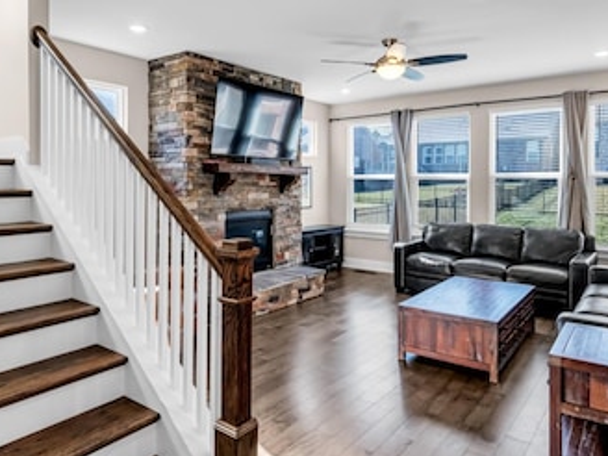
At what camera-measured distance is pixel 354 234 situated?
7.70m

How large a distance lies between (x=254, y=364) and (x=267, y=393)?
0.52 meters

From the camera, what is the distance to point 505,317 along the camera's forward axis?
361cm

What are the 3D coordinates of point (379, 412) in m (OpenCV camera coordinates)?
(0.46, 1.10, 3.09)

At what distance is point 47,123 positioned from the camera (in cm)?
286

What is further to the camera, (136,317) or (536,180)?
(536,180)

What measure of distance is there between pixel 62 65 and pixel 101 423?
189 cm

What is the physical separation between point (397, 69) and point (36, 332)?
321 cm

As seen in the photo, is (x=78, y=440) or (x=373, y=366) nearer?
(x=78, y=440)

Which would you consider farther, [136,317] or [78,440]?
[136,317]

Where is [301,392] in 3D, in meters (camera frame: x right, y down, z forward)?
(-0.02, 1.07, 3.36)

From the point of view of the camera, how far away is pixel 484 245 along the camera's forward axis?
19.5 ft

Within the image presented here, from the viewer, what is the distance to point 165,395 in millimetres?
2172

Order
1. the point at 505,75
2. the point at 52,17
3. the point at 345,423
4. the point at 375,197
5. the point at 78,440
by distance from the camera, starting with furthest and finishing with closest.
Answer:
the point at 375,197 > the point at 505,75 > the point at 52,17 > the point at 345,423 > the point at 78,440

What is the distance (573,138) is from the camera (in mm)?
5558

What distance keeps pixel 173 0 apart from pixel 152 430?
2867 millimetres

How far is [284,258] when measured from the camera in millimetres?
6426

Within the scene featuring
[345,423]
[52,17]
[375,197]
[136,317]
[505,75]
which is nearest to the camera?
[136,317]

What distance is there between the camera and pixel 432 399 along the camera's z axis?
327cm

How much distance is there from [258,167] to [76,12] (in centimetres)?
253

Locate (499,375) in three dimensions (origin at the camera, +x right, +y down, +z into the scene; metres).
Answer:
(1.42, 1.04, 3.62)

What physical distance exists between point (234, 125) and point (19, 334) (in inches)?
142

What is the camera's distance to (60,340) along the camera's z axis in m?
2.28
